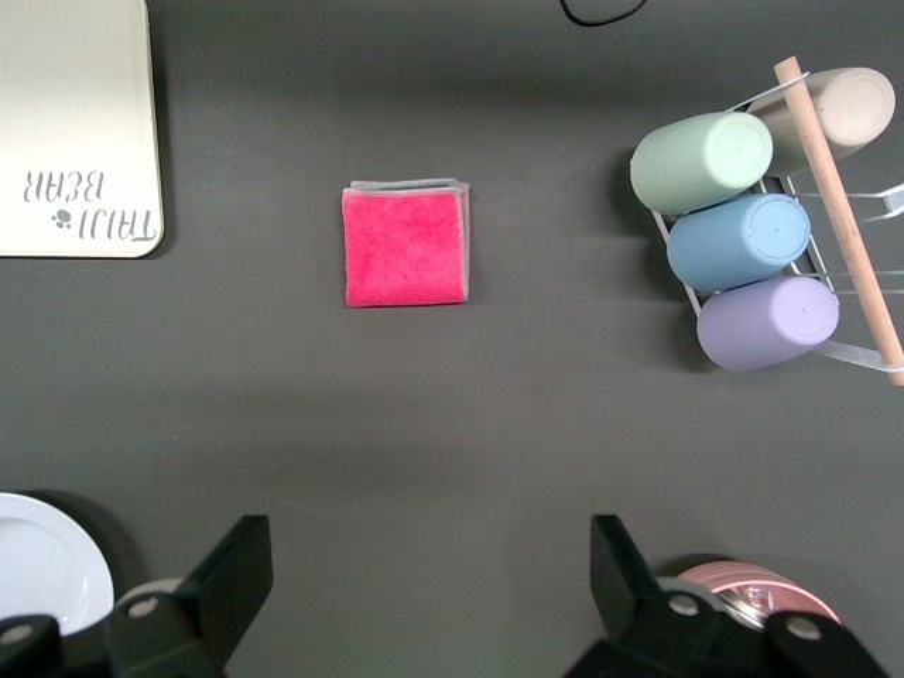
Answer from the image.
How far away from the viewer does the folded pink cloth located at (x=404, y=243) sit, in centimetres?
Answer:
Around 53.0 cm
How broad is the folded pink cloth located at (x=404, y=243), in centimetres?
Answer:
Around 12.0 cm
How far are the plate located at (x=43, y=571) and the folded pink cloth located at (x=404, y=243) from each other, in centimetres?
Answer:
Around 55.2 cm
